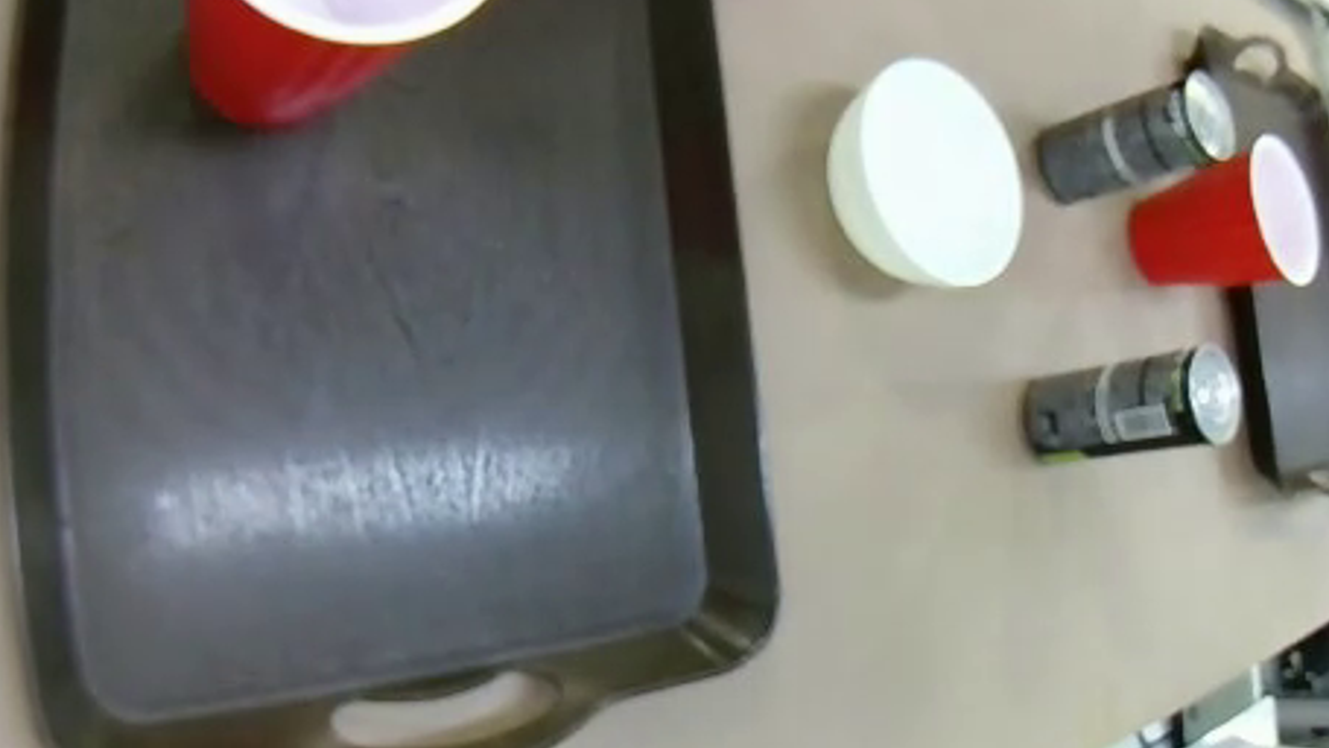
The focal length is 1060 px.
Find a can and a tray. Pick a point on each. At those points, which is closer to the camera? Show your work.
Can: pixel (1169, 398), depth ≈ 48.8 cm
Tray: pixel (384, 407), depth ≈ 36.8 cm
Depths: 36.8 < 48.8
Answer: tray
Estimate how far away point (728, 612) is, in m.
0.442
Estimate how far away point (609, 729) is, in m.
0.416
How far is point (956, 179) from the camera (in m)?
0.507
